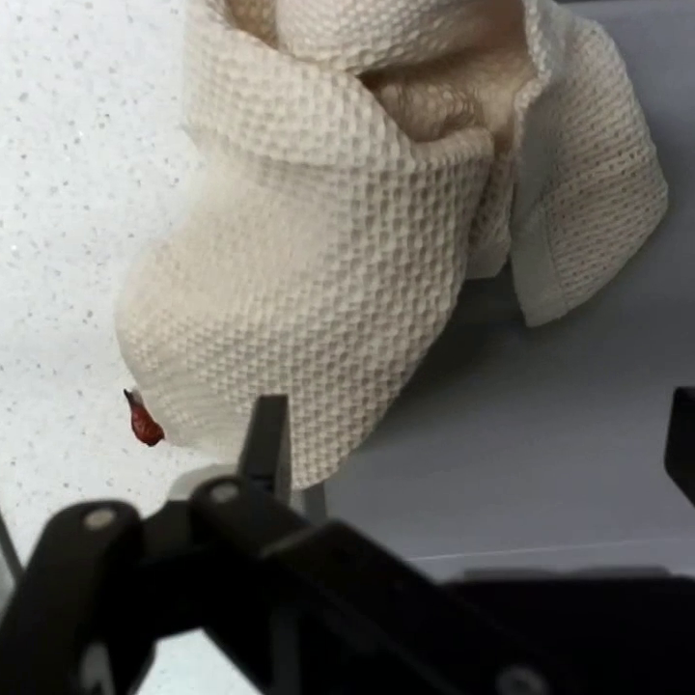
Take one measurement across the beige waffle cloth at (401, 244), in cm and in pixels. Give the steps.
Real span ≈ 19.1 cm
Opposite edges: (155, 244), (641, 244)
Apparent span = 641 − 155 = 486 px
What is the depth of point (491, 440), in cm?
34.7
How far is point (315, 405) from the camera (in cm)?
23.1
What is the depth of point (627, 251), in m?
0.289
